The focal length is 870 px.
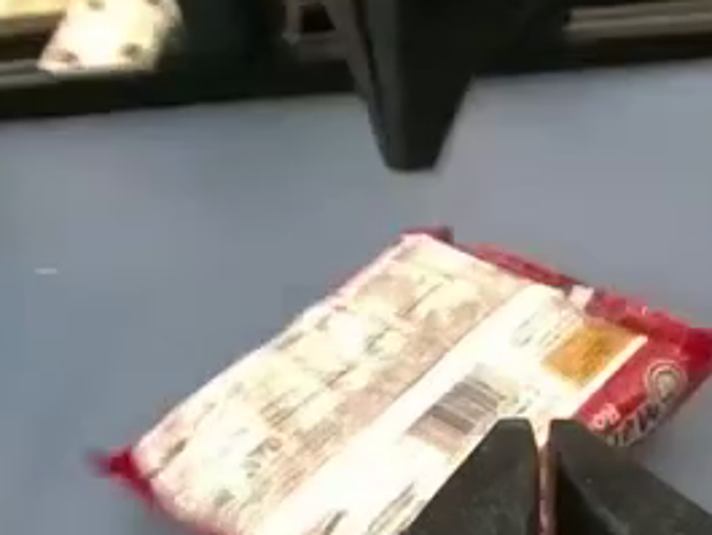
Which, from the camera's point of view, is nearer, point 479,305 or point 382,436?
point 382,436

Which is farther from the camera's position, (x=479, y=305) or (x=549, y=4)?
(x=549, y=4)

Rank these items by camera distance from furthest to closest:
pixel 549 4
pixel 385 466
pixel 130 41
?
pixel 130 41 > pixel 549 4 > pixel 385 466

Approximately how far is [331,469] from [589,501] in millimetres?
149

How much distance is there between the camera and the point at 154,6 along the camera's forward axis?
46.9cm

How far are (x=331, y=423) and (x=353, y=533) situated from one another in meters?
0.036

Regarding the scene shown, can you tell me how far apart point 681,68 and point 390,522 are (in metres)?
0.300

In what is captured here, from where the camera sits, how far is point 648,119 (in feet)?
1.263

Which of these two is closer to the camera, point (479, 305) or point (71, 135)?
point (479, 305)

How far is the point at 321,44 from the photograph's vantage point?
0.427 meters

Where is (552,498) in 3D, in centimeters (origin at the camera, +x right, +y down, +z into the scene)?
(2.1, 2.5, 9.2)

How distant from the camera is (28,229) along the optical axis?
377mm

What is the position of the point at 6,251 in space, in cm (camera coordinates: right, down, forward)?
(-13.8, -0.6, 36.7)

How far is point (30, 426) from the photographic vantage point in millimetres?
296

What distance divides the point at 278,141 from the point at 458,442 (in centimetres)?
22.0

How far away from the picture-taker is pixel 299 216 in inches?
14.29

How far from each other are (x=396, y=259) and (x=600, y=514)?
0.215 m

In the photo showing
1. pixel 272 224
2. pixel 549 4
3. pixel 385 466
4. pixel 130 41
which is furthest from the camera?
pixel 130 41

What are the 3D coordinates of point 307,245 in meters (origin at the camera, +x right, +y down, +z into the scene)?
(-0.018, -0.008, 0.347)

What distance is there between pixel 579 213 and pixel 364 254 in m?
0.087

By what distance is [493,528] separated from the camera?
0.240 ft

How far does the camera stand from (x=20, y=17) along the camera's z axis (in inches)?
19.17

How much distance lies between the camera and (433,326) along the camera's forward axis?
25.7 centimetres
